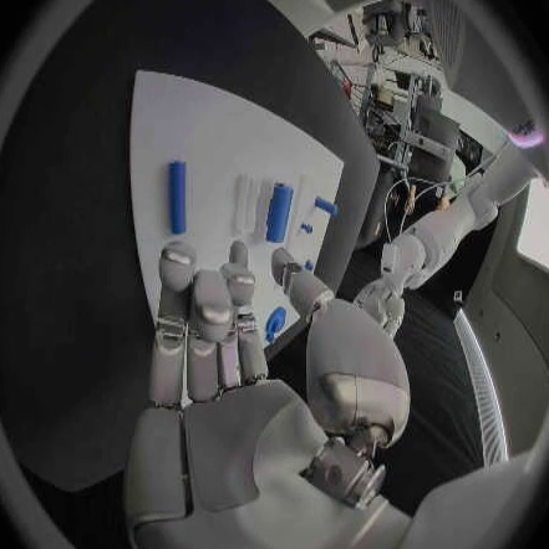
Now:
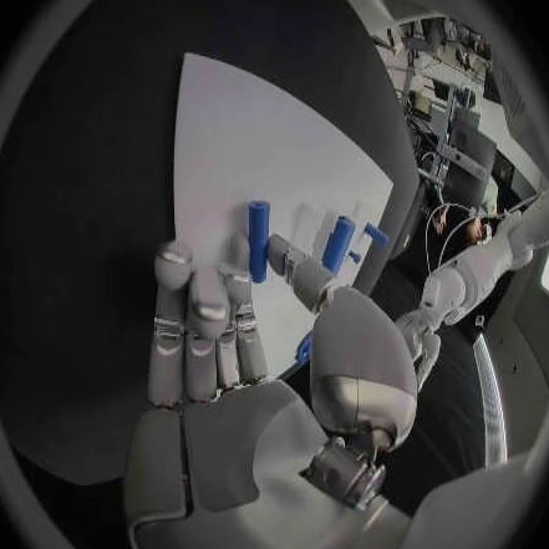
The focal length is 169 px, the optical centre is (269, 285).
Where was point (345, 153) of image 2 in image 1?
[279, 131]
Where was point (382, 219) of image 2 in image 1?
[337, 197]
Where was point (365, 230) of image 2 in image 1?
[316, 204]
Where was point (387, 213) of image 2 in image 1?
[340, 189]
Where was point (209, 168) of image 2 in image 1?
[157, 149]
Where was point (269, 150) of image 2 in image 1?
[204, 132]
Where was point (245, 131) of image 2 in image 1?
[184, 119]
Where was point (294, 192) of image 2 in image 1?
[230, 165]
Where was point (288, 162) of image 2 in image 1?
[222, 140]
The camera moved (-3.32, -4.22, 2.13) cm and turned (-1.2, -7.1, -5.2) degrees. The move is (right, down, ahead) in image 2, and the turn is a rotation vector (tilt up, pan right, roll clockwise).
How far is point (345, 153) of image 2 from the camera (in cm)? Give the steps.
Same point in image 1: (279, 131)
Lens distortion: too large to triangulate
Depth ≈ 14.9 cm
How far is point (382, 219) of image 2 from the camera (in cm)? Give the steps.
Same point in image 1: (337, 197)
Lens distortion: too large to triangulate
Depth ≈ 33.9 cm
